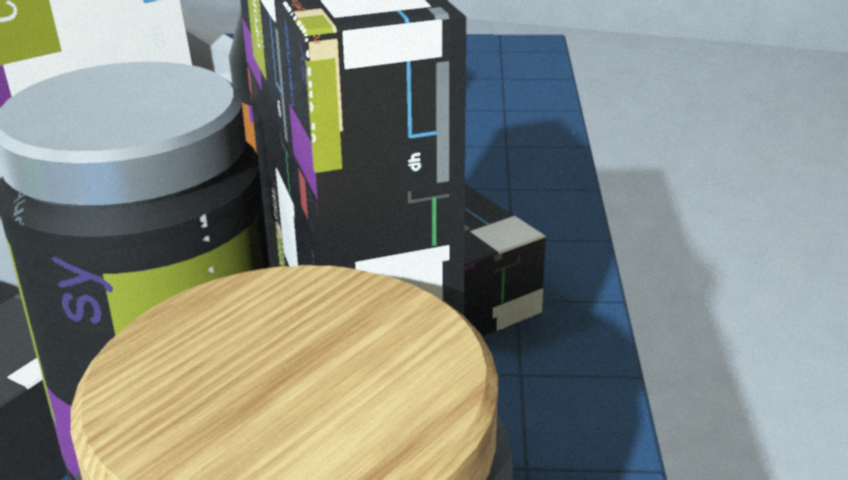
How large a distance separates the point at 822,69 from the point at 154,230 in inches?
101.65

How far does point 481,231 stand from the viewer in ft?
1.344

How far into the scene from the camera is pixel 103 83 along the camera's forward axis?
267mm

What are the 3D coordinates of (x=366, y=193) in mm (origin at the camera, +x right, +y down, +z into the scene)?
(-12, -10, 211)

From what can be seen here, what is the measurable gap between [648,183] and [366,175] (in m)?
1.874

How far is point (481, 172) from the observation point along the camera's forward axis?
1.776 ft

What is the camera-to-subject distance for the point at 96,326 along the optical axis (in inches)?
9.88

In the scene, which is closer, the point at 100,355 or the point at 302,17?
the point at 100,355

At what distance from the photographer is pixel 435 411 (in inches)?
6.37

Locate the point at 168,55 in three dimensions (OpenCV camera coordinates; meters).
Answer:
(-0.119, -0.086, 0.470)

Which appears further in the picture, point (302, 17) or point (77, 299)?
point (77, 299)

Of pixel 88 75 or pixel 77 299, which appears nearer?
pixel 77 299

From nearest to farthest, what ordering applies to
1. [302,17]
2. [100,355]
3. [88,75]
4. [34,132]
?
1. [100,355]
2. [302,17]
3. [34,132]
4. [88,75]

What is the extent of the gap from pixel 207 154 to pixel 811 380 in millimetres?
1400

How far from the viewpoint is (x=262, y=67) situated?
251 millimetres

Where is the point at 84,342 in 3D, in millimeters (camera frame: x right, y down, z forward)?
(-86, 26, 254)

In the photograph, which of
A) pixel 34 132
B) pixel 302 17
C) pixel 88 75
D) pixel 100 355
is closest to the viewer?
pixel 100 355

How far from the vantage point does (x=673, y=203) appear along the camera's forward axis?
194.9cm

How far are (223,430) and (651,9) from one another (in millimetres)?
2756

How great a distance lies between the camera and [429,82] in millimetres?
203

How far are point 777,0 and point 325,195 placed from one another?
268.5 centimetres

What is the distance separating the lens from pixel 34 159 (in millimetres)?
233
